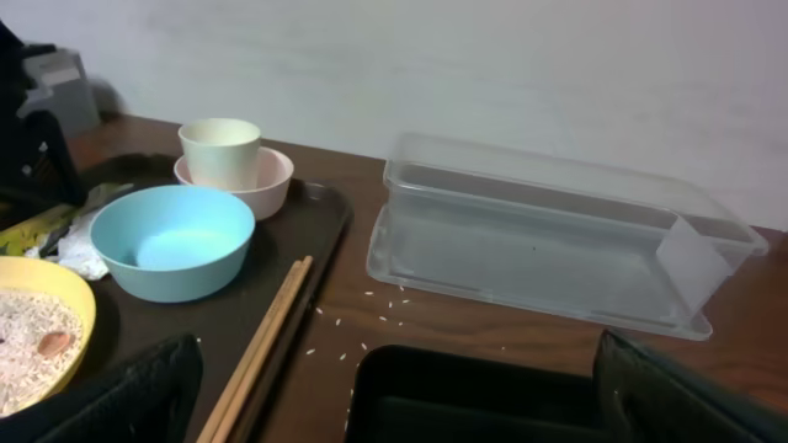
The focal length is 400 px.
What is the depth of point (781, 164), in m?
0.551
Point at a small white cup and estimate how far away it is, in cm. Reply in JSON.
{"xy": [223, 160], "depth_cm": 37.2}
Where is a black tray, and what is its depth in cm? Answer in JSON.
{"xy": [302, 231], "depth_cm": 41.8}
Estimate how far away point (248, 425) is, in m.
0.238
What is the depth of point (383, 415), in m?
0.261
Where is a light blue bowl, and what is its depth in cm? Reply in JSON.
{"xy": [170, 233], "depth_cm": 35.9}
